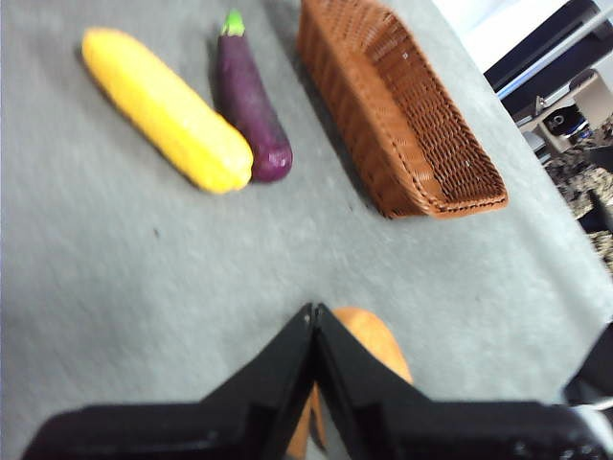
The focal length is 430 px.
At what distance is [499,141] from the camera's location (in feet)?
2.489

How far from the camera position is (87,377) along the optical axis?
0.672ft

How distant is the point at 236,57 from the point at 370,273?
0.209m

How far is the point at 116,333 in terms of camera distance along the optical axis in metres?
0.222

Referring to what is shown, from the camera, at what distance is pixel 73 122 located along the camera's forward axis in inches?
10.55

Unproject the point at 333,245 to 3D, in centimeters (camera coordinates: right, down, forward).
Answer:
(1.6, 1.3, 35.7)

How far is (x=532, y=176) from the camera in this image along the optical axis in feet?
2.548

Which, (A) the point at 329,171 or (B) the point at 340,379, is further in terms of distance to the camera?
(A) the point at 329,171

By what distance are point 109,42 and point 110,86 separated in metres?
0.029

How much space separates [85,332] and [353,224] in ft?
0.768

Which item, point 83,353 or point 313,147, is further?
point 313,147

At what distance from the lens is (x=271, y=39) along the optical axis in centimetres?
46.2

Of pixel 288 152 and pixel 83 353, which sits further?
pixel 288 152

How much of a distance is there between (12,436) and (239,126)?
0.742 ft

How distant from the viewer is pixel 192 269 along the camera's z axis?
0.873ft

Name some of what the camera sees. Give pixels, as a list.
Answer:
- potato [375,348]

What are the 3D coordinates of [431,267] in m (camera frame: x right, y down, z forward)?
(0.116, 0.037, 0.430)

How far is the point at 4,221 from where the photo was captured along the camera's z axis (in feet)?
0.709
